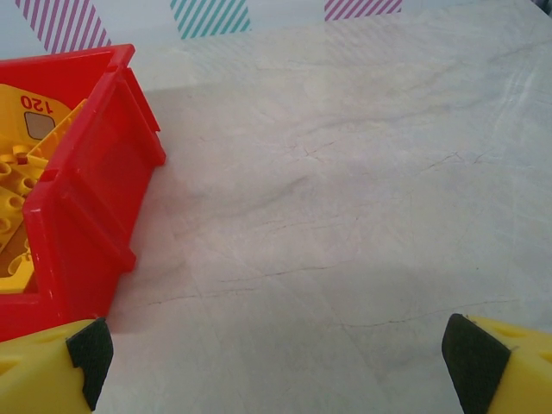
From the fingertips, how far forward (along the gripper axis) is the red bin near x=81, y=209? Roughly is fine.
7 cm
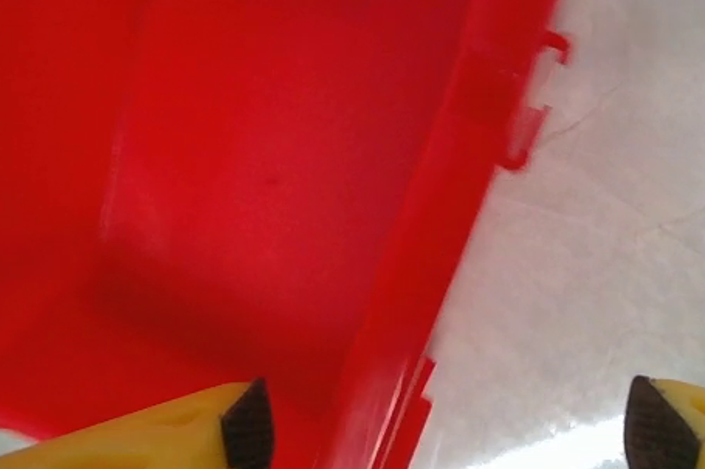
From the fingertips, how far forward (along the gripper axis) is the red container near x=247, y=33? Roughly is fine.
9 cm
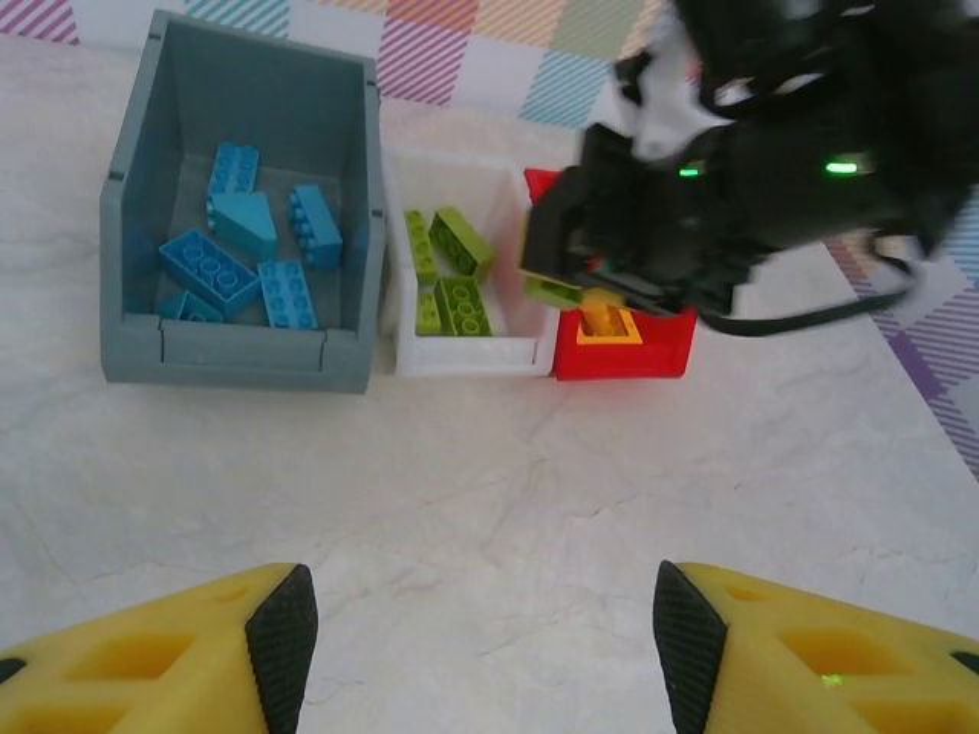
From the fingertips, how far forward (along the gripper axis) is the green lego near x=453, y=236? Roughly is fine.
44 cm
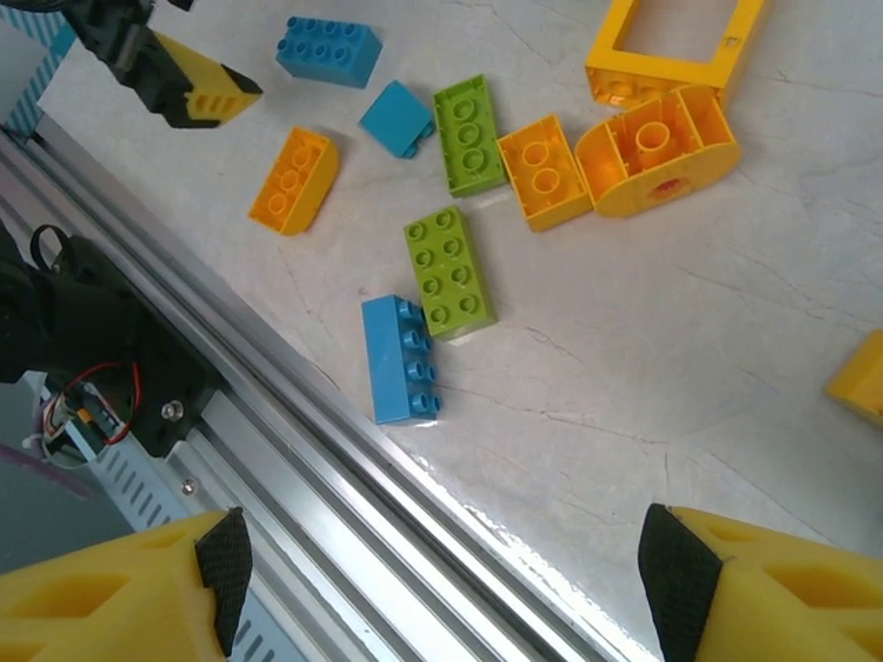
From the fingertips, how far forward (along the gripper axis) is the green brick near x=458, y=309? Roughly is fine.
18 cm
